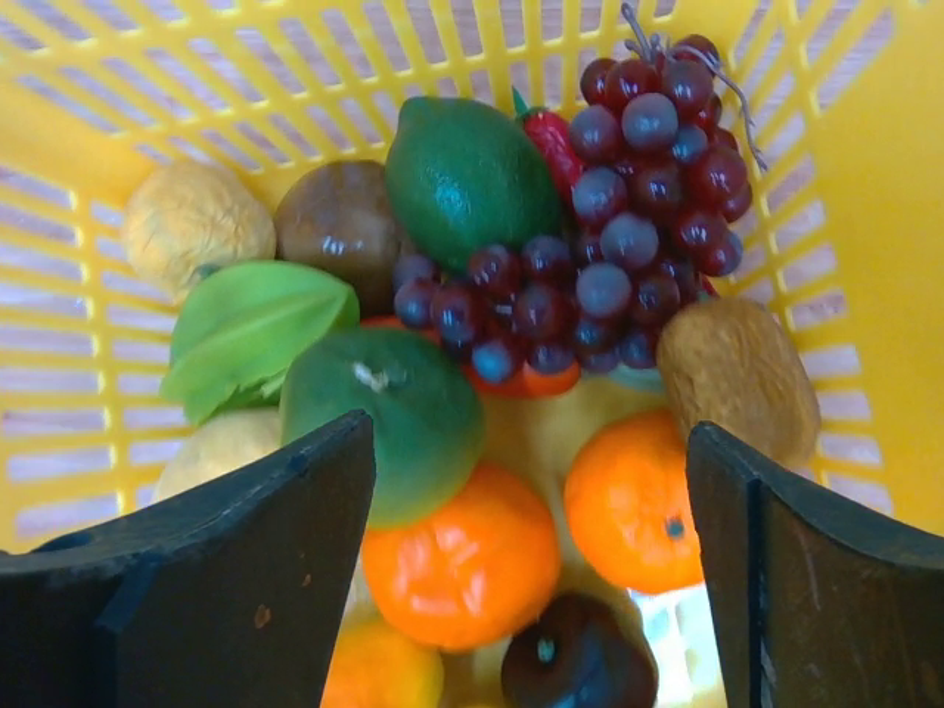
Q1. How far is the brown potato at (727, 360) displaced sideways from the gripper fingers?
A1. Right by 6.2 centimetres

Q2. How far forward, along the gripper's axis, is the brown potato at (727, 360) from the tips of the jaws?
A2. 4.8 centimetres

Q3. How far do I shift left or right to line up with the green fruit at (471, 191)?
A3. Left by 2.6 centimetres

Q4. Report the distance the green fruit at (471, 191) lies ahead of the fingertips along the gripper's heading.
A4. 12.0 centimetres

